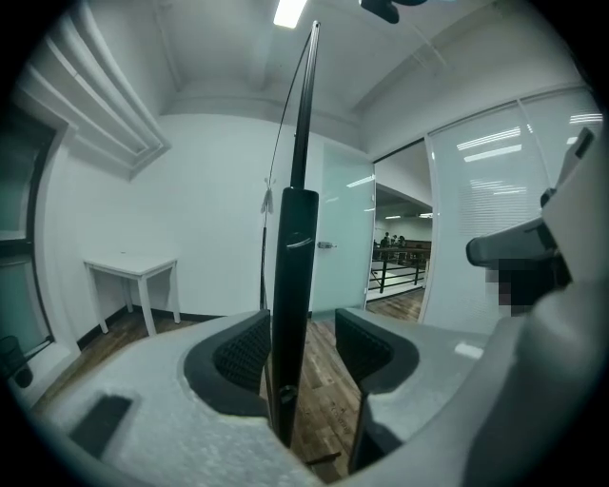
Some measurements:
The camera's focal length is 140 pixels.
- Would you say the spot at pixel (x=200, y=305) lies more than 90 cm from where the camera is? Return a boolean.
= True
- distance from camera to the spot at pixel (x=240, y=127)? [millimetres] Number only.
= 1405
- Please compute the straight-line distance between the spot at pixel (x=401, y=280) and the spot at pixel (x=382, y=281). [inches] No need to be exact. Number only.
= 34
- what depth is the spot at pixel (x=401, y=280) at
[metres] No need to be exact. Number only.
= 3.01
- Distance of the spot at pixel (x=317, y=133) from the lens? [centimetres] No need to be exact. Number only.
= 180
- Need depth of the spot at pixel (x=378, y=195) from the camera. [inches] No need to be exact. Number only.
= 92
